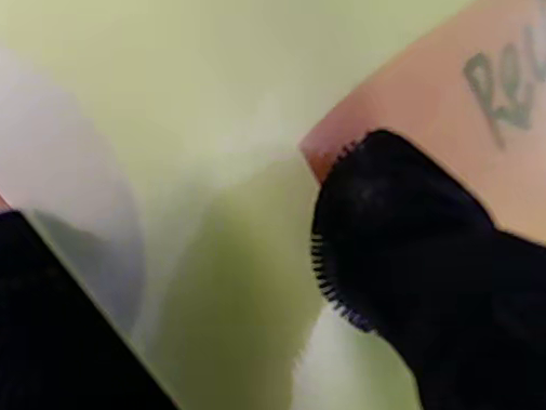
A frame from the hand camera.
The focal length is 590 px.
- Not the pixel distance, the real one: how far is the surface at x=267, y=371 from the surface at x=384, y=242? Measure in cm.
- They're about 3.6 cm apart.
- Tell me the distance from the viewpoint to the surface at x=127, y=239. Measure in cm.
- 9.5 cm.
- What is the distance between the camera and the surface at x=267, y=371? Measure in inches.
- The surface at x=267, y=371 sits about 4.1 in away.
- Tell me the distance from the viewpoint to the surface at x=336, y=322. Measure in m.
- Maybe 0.111 m.
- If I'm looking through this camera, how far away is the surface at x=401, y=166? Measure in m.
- The depth is 0.089 m.
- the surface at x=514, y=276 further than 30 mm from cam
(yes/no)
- Yes.
